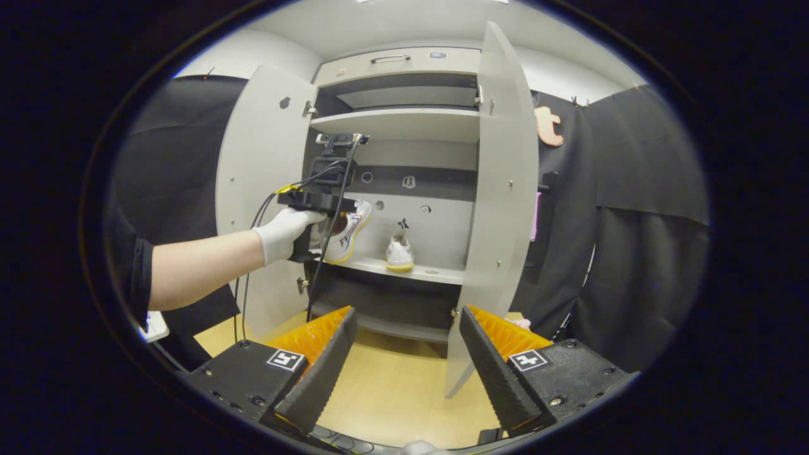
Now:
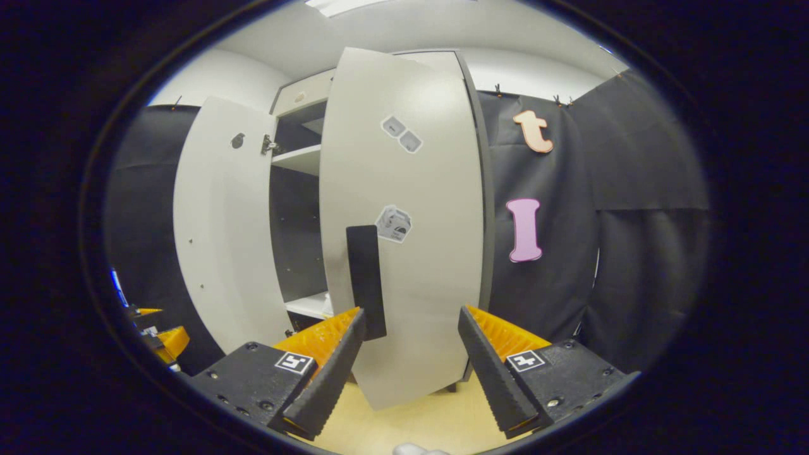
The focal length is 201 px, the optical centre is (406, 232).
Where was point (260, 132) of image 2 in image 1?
[303, 98]
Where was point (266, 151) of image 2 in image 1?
[306, 114]
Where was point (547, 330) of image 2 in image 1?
[536, 316]
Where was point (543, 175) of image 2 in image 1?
[551, 166]
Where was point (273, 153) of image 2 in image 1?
[312, 116]
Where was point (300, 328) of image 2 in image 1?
[311, 278]
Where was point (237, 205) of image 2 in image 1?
[277, 156]
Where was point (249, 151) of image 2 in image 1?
[293, 112]
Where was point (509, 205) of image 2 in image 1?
hidden
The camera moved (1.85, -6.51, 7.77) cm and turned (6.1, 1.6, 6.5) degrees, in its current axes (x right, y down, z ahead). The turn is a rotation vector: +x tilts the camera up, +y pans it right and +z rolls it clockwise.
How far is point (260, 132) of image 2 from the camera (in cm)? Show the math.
Match in image 1: (303, 98)
Lens distortion: too large to triangulate
Depth by eye ≈ 34.2 cm
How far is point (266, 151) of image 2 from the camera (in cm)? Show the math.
Match in image 1: (306, 114)
Lens distortion: too large to triangulate
Depth by eye ≈ 37.9 cm
